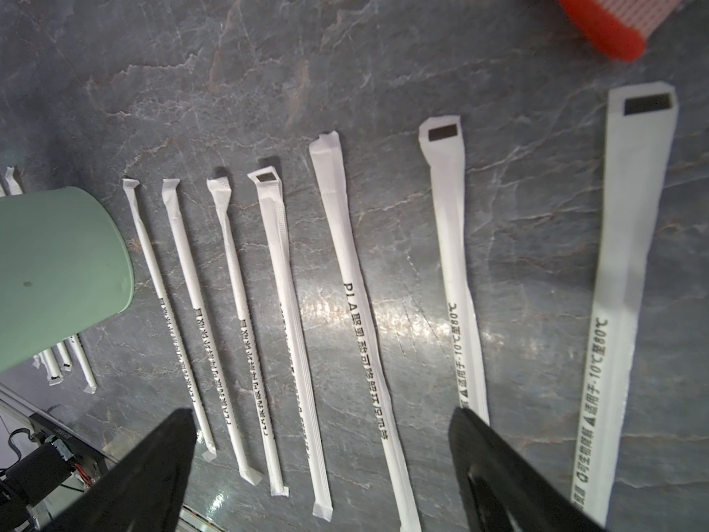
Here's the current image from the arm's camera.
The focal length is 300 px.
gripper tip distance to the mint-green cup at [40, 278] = 20.3cm
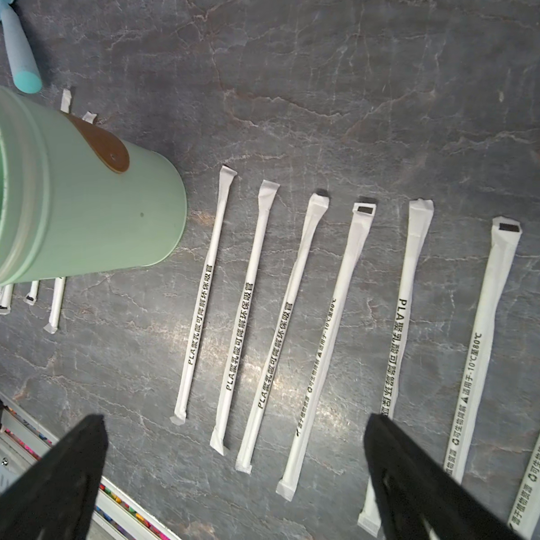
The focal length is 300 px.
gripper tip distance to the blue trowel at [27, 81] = 37.5cm
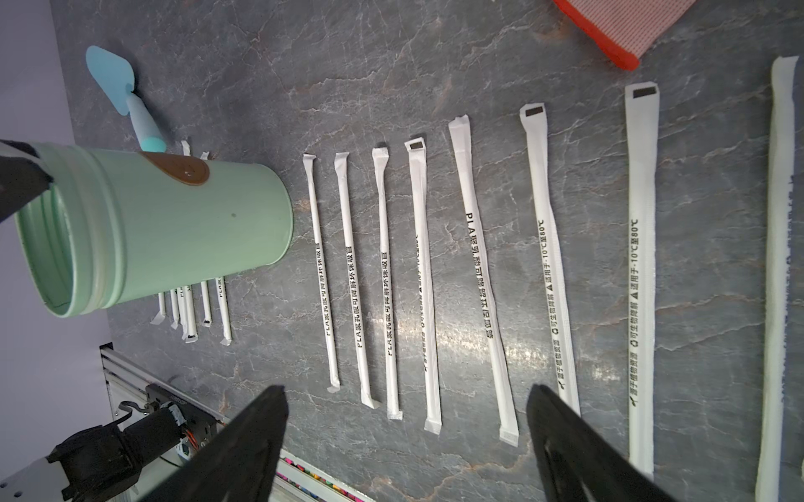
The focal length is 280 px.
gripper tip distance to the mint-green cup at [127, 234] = 20.2cm
